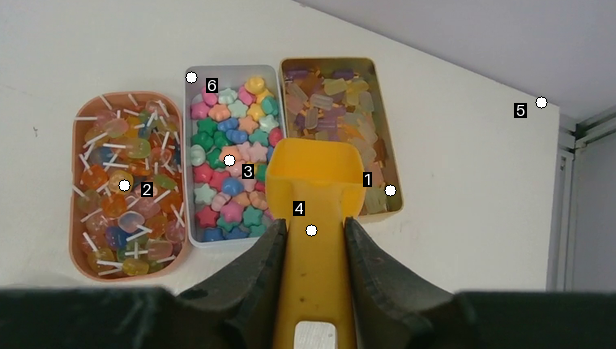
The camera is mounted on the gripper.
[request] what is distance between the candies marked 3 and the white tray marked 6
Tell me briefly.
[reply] Around 9.5 centimetres.
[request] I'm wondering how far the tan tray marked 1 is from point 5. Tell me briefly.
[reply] Estimated: 28.4 centimetres.
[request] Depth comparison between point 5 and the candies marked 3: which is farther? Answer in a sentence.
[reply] Point 5 is further away.
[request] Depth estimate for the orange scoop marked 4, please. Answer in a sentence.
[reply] Its depth is about 12.6 centimetres.
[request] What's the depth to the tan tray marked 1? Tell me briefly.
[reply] Somewhere near 39.9 centimetres.
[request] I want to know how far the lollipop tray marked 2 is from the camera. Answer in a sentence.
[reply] It's about 34.0 centimetres away.
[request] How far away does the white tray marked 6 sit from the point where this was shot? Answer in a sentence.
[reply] It's roughly 37.4 centimetres from the lens.
